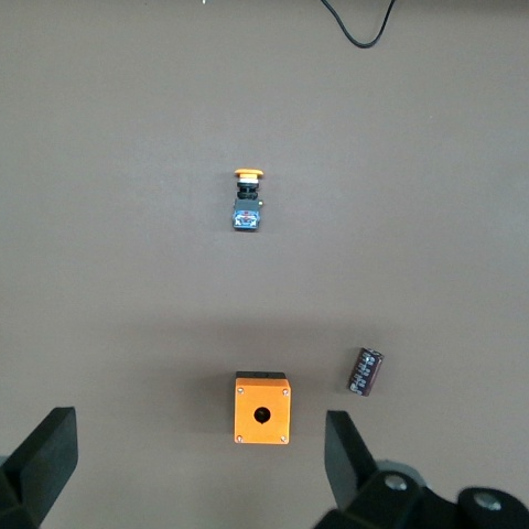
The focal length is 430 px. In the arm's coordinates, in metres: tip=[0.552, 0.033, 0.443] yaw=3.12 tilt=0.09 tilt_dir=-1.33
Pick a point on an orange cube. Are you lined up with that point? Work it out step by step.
Orange cube: at (261, 408)
Spot straight below the gripper: (230, 298)
Error right in the picture ≈ 0.040 m
Error up in the picture ≈ -0.142 m
Picture right, in the arm's axes = (cos(yaw), sin(yaw)) = (cos(3.12), sin(3.12)) = (-1.000, 0.022)
Picture up, in the arm's axes = (-sin(yaw), cos(yaw)) = (-0.022, -1.000)
Move = error right × picture right + error up × picture up = 0.040 × (-1.000, 0.022) + (-0.142) × (-0.022, -1.000) = (-0.037, 0.143) m
Goal = tip + move = (0.552, 0.033) + (-0.037, 0.143) = (0.515, 0.176) m
Length of the move = √((-0.037)² + 0.143²) = 0.148 m
Lined up (within 0.02 m)? 0.148 ≥ 0.02, so no
